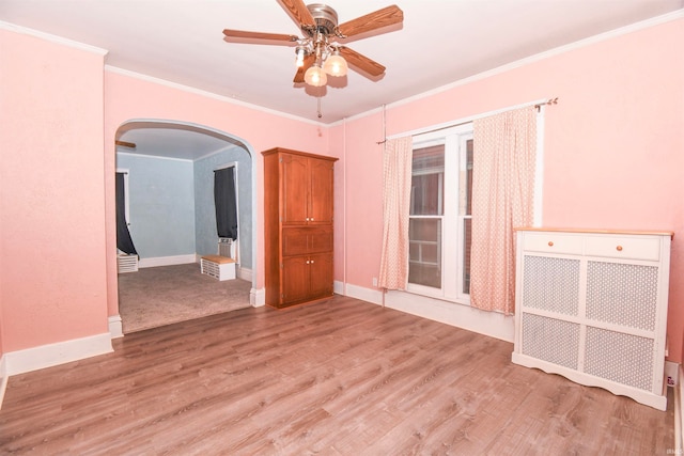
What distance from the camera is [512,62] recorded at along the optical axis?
3.00 metres

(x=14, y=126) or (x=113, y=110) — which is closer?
(x=14, y=126)

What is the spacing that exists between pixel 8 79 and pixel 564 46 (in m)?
4.68

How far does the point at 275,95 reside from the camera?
12.6 ft

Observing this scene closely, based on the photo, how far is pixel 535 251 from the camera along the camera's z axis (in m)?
2.50

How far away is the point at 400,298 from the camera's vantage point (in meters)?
4.08

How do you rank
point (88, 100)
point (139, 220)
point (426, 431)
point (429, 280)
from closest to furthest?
point (426, 431) < point (88, 100) < point (429, 280) < point (139, 220)

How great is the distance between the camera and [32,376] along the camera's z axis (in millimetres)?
2402

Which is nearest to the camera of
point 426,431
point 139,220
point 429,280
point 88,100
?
point 426,431

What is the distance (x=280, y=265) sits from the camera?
405 centimetres

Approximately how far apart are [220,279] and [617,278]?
5735 mm

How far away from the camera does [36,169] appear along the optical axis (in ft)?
8.18

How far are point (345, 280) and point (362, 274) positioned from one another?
0.37 metres

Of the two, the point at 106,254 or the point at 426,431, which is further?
the point at 106,254

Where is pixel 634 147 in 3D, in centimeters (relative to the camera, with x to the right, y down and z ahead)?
(232, -64, 238)

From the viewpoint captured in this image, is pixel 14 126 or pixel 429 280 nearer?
pixel 14 126

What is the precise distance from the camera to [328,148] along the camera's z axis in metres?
5.09

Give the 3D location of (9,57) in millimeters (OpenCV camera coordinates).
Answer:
(-2657, -1365, 2395)

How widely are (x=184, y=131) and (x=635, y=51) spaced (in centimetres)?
584

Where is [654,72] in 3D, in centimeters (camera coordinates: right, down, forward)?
(240, -120, 230)

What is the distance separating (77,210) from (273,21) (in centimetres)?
236

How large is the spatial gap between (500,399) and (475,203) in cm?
187

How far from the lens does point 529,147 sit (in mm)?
2869
